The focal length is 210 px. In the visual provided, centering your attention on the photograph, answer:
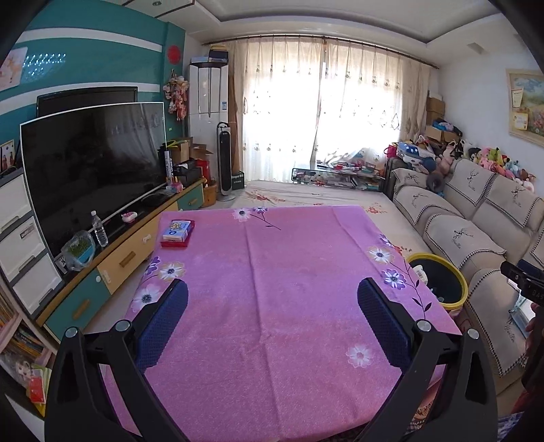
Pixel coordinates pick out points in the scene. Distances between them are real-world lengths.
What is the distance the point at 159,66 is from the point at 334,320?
2715 mm

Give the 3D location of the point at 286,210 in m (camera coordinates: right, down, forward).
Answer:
(0.047, -0.039, 0.617)

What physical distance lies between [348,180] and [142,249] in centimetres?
247.1

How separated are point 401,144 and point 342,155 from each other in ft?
2.948

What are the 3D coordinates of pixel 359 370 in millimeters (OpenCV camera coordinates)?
(125, 205, 221)

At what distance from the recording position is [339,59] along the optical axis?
210.0 centimetres

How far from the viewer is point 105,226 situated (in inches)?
45.93

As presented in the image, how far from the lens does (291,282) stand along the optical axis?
38.7cm

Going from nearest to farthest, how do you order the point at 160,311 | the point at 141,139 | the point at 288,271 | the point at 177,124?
the point at 160,311 < the point at 288,271 < the point at 141,139 < the point at 177,124

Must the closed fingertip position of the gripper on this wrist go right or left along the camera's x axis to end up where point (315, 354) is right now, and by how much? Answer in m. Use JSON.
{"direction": "right", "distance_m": 0.065}

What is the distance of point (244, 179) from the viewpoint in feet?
9.972

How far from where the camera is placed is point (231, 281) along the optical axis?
0.385 meters

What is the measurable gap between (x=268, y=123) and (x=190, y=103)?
3.670 ft

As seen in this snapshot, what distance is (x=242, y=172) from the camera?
2.926m

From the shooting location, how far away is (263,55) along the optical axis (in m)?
2.234

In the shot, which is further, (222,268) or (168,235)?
(168,235)

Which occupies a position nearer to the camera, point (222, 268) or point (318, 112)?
point (222, 268)

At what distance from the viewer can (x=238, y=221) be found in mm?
577

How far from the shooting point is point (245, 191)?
2.374m

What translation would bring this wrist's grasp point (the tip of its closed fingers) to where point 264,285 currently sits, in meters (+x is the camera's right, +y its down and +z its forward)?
(-0.010, 0.079, 0.246)

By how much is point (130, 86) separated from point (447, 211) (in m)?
3.017

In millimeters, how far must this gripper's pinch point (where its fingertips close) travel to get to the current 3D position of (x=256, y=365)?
190

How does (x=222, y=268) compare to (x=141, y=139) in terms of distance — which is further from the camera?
(x=141, y=139)

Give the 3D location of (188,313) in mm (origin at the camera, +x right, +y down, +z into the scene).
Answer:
(-136, 149, 308)

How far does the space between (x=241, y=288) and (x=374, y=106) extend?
3.058 metres

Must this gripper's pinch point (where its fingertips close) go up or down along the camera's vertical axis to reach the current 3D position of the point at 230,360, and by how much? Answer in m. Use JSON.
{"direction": "down", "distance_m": 0.154}

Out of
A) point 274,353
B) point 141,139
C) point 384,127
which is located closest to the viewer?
point 274,353
